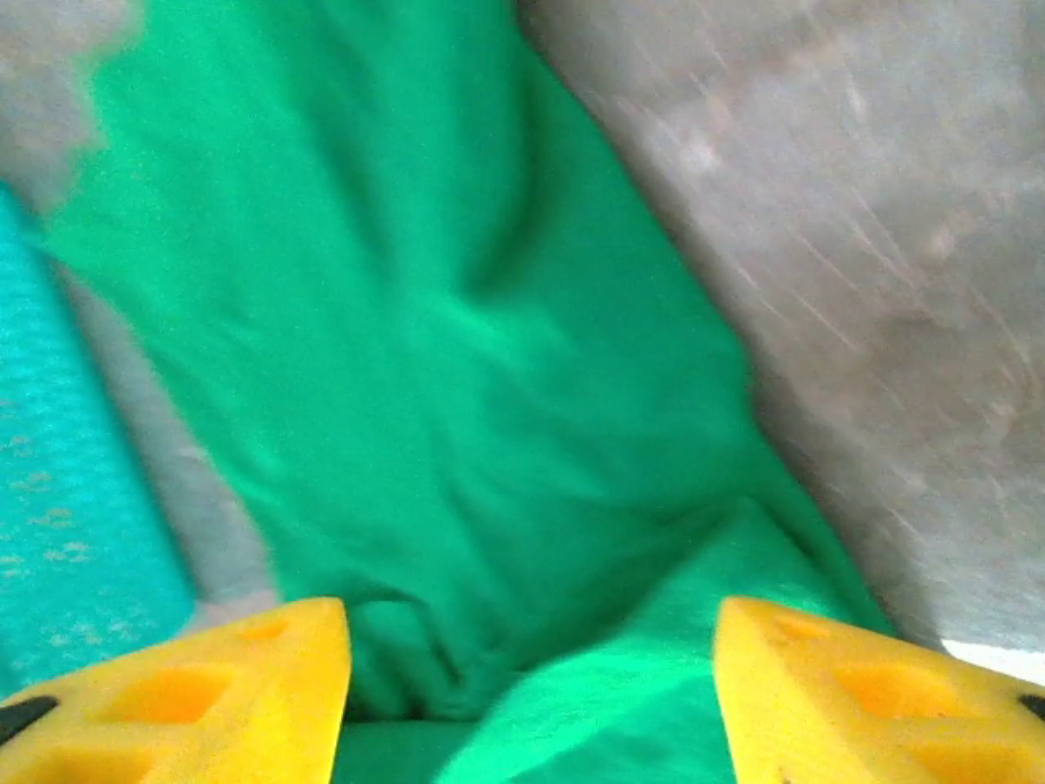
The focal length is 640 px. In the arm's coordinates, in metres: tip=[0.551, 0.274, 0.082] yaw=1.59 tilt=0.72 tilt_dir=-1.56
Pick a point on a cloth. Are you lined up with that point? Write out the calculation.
Cloth: pixel (531, 355)
Where the gripper would land if lowered straight down: (682, 493)
Offset right in the picture ≈ -0.030 m
Offset up in the picture ≈ 0.025 m
Picture right, in the arm's axes = (cos(yaw), sin(yaw)) = (cos(1.59), sin(1.59)) = (-0.019, 1.000)
Picture up, in the arm's axes = (-sin(yaw), cos(yaw)) = (-1.000, -0.019)
Move = offset right * picture right + offset up * picture up = -0.030 * (-0.019, 1.000) + 0.025 * (-1.000, -0.019) = (-0.024, -0.030) m
Goal = tip + move = (0.551, 0.274) + (-0.024, -0.030) = (0.527, 0.244) m
Length of the move = sqrt((-0.024)^2 + (-0.030)^2) = 0.038 m
Lined up (within 0.02 m)? 0.038 >= 0.02, so no
